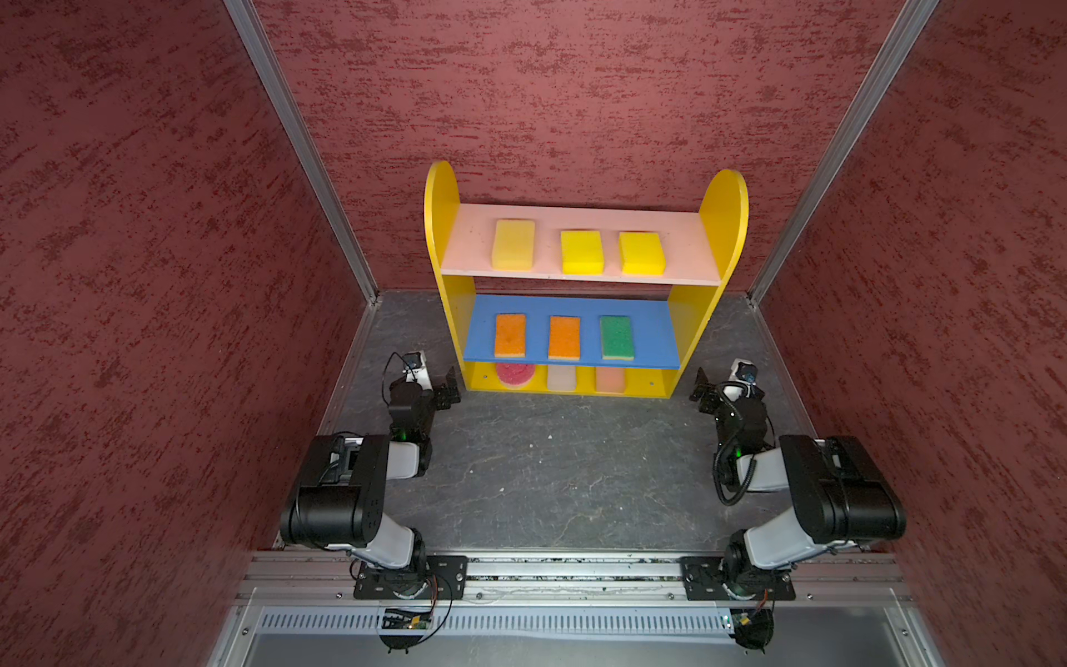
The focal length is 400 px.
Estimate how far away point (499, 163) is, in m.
0.946
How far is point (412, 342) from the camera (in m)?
1.113
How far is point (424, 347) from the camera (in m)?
1.109
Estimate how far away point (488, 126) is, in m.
0.880
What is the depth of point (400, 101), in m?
0.844
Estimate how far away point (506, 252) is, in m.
0.698
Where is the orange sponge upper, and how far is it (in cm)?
(510, 329), 94.2 cm
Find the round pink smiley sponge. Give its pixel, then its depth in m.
(512, 373), 0.997 m
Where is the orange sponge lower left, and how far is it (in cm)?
(563, 343), 91.4 cm
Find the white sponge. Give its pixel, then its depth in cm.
(563, 379), 100.1 cm
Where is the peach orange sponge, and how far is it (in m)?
(608, 380), 1.000 m
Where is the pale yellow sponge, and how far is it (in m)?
(512, 250), 0.699 m
